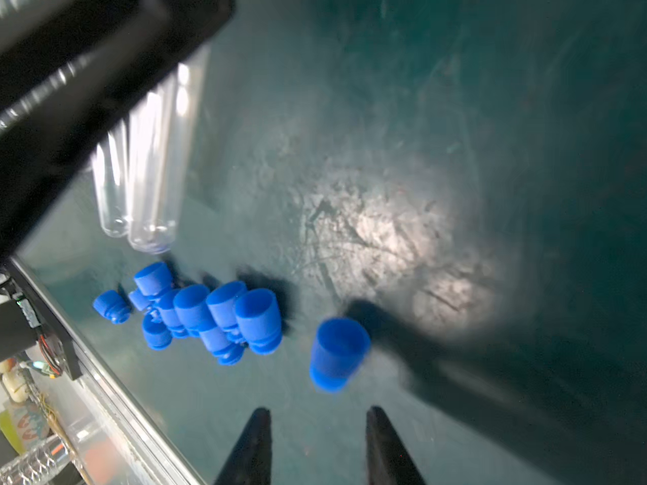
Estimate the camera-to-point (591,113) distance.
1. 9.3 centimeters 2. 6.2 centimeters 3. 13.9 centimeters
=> 2.
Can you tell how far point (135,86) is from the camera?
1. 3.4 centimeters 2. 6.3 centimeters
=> 2.
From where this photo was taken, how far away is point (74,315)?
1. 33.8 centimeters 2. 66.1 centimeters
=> 1.
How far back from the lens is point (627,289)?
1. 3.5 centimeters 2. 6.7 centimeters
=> 2.
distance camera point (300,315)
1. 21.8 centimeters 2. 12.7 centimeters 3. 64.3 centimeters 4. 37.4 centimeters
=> 2.
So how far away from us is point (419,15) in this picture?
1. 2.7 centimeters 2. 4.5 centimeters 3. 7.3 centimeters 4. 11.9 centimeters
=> 3.
